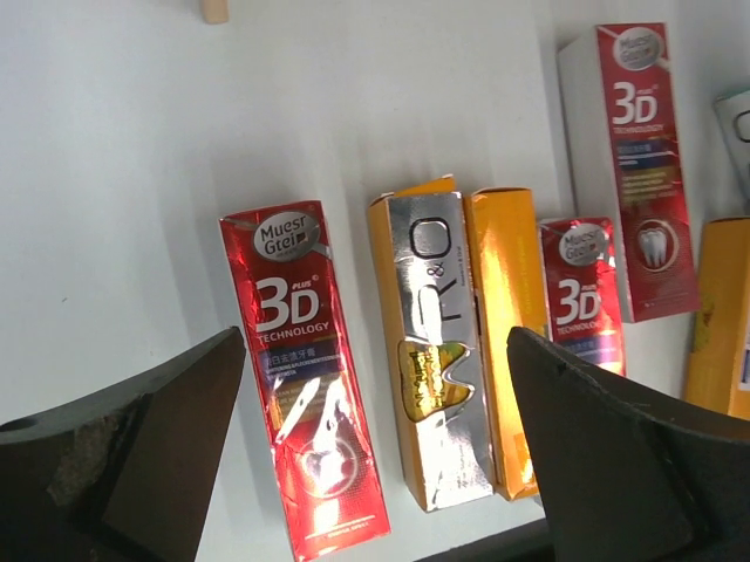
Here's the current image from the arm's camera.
**Question:** Lateral offset direction of the red box near (277, 245) relative to the TCP: left or right?
**Answer:** Left

**Question:** The carton near (615, 81) sideways from the fingers: how far in centimeters?
**Answer:** 15.7 centimetres to the right

**Question:** Looking down the gripper's axis, how far ahead of the tips is the red box near (277, 245) in centimeters?
**Answer:** 9.2 centimetres

**Question:** how far forward along the gripper's pointing direction is the carton near (615, 81) relative to the finger tips
(in centimeters)
**Answer:** 20.8 centimetres

